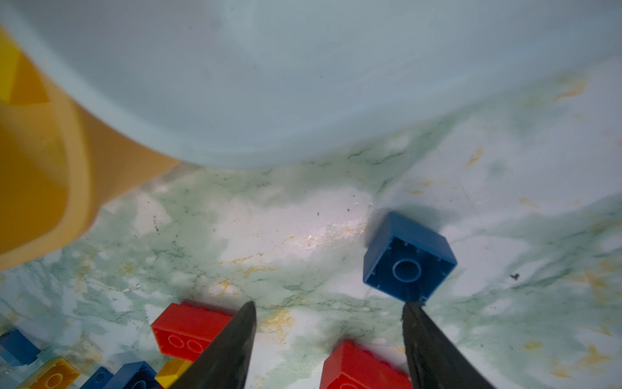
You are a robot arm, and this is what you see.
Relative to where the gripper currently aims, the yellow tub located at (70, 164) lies 0.065m left and 0.068m up.
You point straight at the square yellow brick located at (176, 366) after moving 0.145m left and 0.151m down.
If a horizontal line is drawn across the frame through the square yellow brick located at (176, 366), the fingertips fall above it.
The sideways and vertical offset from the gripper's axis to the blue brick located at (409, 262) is 0.042m right and 0.008m up.
